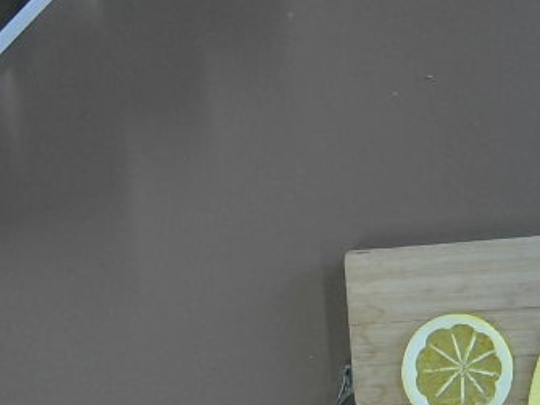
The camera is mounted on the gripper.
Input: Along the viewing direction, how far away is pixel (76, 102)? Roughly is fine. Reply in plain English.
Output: I'd say 46 cm.
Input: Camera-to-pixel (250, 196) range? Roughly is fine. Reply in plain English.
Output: Looks like 44 cm.
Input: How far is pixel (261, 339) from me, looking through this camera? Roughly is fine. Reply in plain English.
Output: The camera is 42 cm from pixel (261, 339).
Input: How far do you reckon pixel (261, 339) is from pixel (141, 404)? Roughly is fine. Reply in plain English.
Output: Estimated: 8 cm.
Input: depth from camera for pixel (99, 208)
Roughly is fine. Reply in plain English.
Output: It's roughly 45 cm from the lens.
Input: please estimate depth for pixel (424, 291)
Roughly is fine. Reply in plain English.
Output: Depth: 40 cm.
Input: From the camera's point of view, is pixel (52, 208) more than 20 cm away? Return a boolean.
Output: true
